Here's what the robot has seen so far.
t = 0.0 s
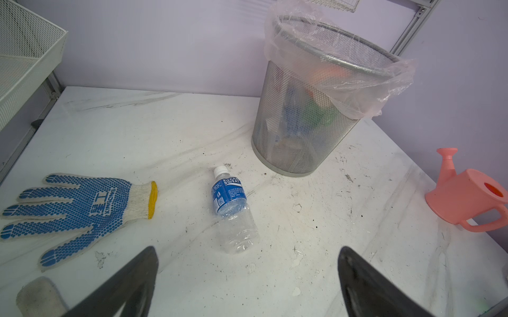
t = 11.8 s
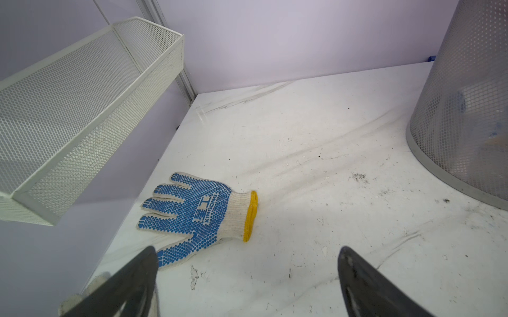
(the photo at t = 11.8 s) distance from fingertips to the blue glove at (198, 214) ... 22.7 centimetres
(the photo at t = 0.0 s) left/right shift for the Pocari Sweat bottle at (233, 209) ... left: 2.5 centimetres
